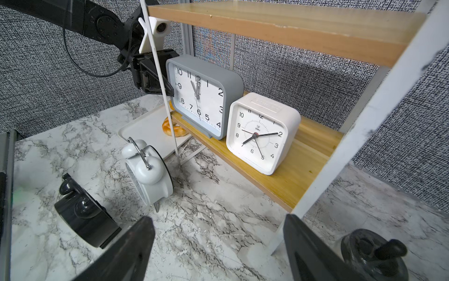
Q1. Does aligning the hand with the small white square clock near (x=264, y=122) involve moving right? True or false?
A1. true

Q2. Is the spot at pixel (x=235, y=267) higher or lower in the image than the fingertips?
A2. lower

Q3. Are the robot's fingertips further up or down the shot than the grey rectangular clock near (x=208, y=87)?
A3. down

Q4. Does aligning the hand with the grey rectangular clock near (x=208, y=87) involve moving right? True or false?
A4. false

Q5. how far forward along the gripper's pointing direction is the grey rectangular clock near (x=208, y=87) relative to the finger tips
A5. 7.6 inches

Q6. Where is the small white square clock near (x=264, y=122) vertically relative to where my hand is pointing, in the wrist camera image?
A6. up 0.4 inches

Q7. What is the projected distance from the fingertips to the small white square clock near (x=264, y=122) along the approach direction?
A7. 5.2 inches

